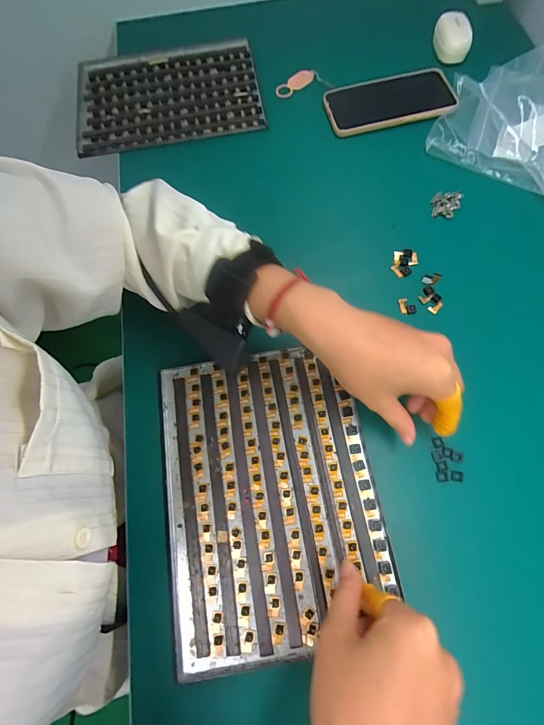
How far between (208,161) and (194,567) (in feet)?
1.510

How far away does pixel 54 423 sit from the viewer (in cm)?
21.3

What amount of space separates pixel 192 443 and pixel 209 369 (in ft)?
0.239

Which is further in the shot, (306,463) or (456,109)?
(456,109)

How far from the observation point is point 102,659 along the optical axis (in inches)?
11.63

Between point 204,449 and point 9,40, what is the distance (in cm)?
60.2

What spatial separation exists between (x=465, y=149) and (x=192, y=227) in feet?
1.183

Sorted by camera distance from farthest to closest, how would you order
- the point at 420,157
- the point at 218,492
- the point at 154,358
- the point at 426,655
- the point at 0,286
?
the point at 420,157 > the point at 154,358 > the point at 218,492 > the point at 0,286 > the point at 426,655

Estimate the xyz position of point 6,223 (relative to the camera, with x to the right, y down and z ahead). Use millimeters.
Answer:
(-162, -85, 208)

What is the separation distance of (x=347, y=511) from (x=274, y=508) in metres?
0.064

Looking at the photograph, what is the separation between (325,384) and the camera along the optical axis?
0.322 meters

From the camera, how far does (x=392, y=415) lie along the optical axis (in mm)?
254

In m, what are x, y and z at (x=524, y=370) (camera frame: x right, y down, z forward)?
(0.324, 0.012, 0.421)

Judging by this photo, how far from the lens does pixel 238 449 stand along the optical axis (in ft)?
1.017

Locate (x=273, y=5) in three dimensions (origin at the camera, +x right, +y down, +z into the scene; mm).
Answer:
(3, -588, 548)

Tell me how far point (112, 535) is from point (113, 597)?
0.105 m

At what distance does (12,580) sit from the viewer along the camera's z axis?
6.85 inches

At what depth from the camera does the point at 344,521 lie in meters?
0.284

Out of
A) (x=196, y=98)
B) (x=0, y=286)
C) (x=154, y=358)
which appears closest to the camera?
(x=0, y=286)

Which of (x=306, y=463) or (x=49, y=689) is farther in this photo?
(x=306, y=463)

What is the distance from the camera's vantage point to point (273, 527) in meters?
0.287

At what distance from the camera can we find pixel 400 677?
0.539 feet

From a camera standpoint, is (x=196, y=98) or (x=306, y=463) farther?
(x=196, y=98)
